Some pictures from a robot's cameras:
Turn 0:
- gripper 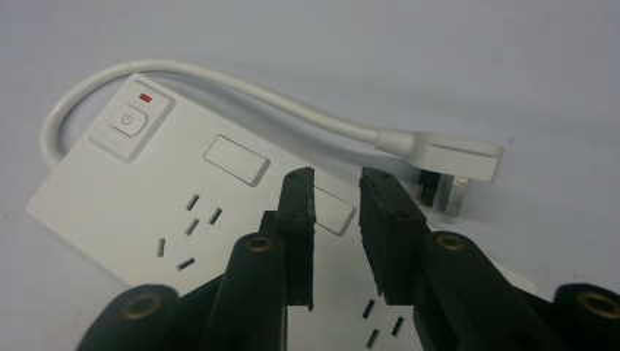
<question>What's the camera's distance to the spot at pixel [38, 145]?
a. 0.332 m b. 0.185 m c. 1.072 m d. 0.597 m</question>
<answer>b.</answer>
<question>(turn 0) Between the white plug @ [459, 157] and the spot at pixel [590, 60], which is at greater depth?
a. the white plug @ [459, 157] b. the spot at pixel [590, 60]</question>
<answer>b.</answer>
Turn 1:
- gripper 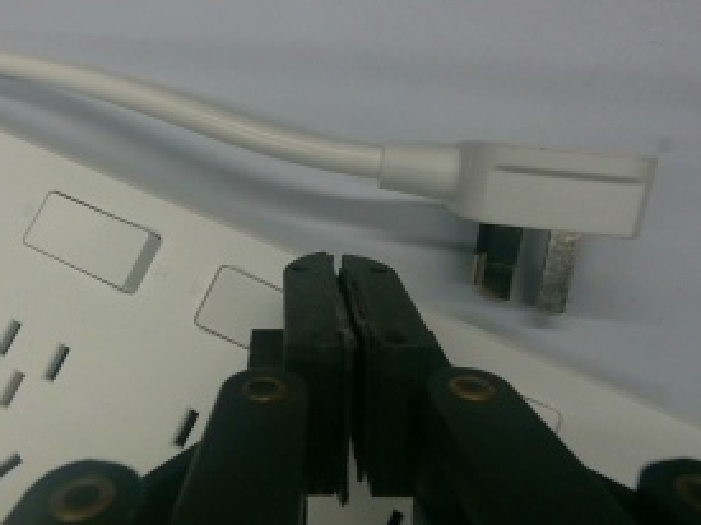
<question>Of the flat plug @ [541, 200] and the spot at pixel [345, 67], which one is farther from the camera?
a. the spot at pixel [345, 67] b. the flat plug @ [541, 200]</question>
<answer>a.</answer>
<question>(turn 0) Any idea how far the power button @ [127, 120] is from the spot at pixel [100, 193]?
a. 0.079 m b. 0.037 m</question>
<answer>b.</answer>
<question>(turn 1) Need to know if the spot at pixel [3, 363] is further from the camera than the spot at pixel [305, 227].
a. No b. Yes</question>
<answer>a.</answer>
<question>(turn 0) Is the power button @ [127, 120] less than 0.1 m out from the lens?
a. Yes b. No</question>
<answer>b.</answer>
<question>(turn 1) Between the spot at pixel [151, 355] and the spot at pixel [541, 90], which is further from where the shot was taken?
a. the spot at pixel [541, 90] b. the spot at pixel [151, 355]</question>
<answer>a.</answer>
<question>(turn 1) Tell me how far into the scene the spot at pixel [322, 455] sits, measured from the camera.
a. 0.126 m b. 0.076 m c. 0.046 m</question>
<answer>b.</answer>
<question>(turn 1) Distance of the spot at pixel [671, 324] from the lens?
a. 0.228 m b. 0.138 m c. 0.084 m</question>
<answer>b.</answer>
